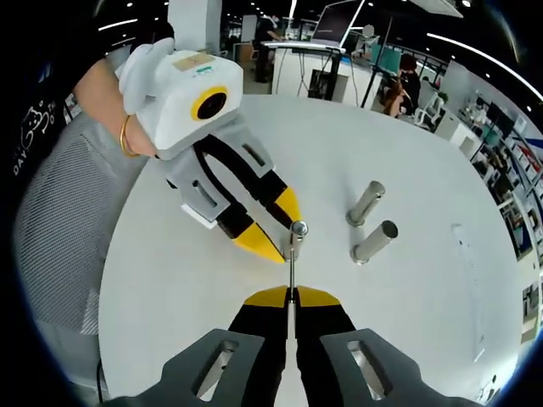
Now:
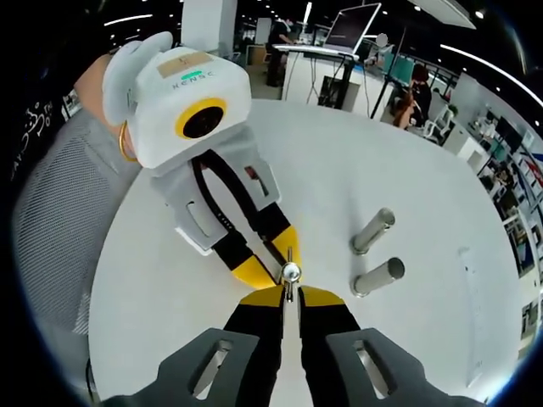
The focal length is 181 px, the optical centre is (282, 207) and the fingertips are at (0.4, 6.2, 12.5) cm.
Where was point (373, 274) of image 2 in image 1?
[370, 238]
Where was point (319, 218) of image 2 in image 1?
[317, 196]
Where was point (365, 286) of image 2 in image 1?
[364, 251]
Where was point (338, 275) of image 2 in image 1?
[339, 246]
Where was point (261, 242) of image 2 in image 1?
[262, 208]
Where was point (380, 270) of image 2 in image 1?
[376, 233]
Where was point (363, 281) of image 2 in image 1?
[362, 247]
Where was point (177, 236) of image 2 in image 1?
[183, 215]
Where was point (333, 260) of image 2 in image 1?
[333, 233]
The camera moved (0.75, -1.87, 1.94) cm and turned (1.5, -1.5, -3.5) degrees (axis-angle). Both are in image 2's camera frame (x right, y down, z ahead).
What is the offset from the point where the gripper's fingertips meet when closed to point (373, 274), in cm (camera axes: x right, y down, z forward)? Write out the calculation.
Same point in image 1: (370, 238)
Lens distortion: too large to triangulate
Depth by eye ≈ 13.5 cm
Right of the camera ≈ 7.9 cm
Down from the camera ≈ 5.9 cm
Offset = (right, down, depth) − fingertips = (7.9, 5.9, 13.5) − (0.4, 6.2, 12.5) = (7.5, -0.3, 1.0) cm
Between the fingers? no
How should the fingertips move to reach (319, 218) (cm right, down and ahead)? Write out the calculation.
Same point in image 1: (317, 196)
Lens distortion: small
Without the rotation = (317, 196) rotated by (-1.5, 1.5, 3.5) degrees = (322, 203)
Shift in y = 203 − 218 = -15 px
Pixels from centre = 203 − 207 = -4 px
Depth = (focal length × move down − pixels from centre × move ahead) / shift = (181 × (-1.87) − (-4) × 1.94) / (-15) = (-338.47 − (-7.76)) / (-15) = -330.71 / (-15) = 22.0 cm
Right of the camera = (x − centre x) × depth / focal length = (319 − 282) × 22.0 / 181 = 4.5 cm
Down from the camera = (y − centre y) × depth / focal length = (218 − 207) × 22.0 / 181 = 1.3 cm
Offset = (right, down, depth) − fingertips = (4.5, 1.3, 22.0) − (0.4, 6.2, 12.5) = (4.1, -4.9, 9.5) cm
Between the fingers? no
